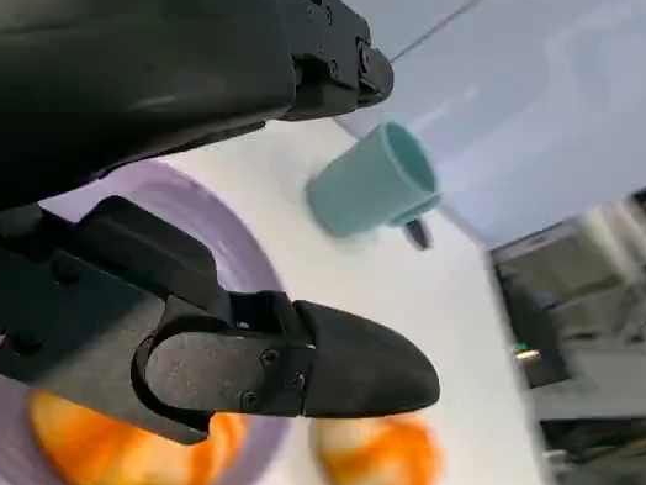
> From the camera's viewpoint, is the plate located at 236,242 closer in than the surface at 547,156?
Yes
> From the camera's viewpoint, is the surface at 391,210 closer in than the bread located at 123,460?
No
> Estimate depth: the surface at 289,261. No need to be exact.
Approximately 37 centimeters
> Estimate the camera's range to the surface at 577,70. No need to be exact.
Approximately 48 centimeters
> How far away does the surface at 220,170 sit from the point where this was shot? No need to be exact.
Approximately 36 centimeters
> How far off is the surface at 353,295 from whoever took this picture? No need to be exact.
Approximately 40 centimeters
